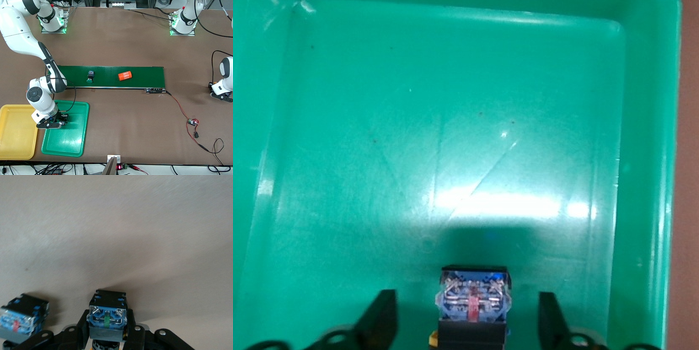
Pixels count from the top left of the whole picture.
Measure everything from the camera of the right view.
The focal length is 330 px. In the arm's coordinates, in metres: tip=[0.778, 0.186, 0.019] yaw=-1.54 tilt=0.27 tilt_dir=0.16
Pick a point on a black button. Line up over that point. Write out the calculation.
Black button: at (472, 310)
Where the gripper would land: (469, 307)
Error right in the image ~ 0.002 m
Error up in the image ~ 0.000 m
Image right, in the arm's axes = (cos(yaw), sin(yaw)) = (cos(-1.54), sin(-1.54)) = (0.031, -1.000)
Image up, in the arm's axes = (-sin(yaw), cos(yaw)) = (1.000, 0.031)
Move = error right * image right + error up * image up = 0.002 * (0.031, -1.000) + 0.000 * (1.000, 0.031) = (0.000, -0.002) m
Target = tip + move = (0.778, 0.186) + (0.000, -0.002) = (0.778, 0.184) m
Distance to move = sqrt(0.000**2 + (-0.002)**2) = 0.002 m
Lined up already (within 0.02 m)? 0.002 < 0.02, so yes
